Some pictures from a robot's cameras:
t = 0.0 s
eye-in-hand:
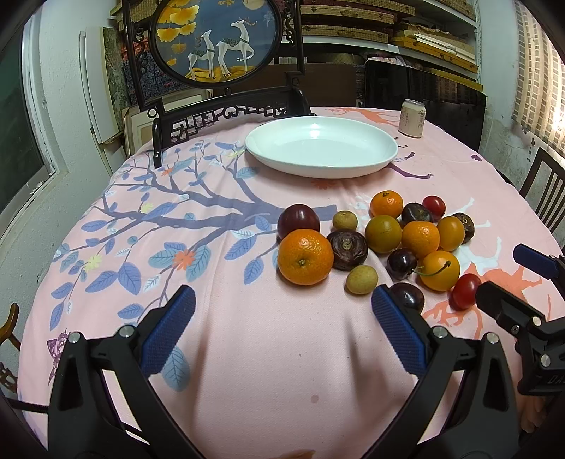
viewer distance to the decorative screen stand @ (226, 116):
46.2 centimeters
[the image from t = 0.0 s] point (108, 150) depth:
101.0 centimeters
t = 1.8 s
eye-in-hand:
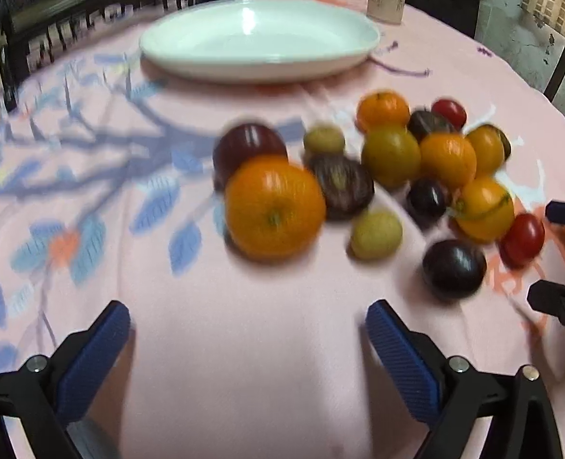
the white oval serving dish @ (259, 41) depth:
28.8 centimeters
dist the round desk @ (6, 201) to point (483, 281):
33.1 centimeters
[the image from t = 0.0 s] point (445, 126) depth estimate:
138.9 centimeters
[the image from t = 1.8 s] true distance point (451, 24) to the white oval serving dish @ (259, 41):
174.5 centimeters
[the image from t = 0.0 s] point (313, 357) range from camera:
13.2 centimeters
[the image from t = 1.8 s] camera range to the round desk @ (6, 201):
15.3 centimeters
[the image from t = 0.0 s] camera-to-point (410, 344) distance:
6.4 centimeters
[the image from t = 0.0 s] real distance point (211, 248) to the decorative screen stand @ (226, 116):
38.0 centimeters
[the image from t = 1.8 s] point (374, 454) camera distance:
9.1 centimeters
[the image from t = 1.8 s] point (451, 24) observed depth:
123.7 centimeters
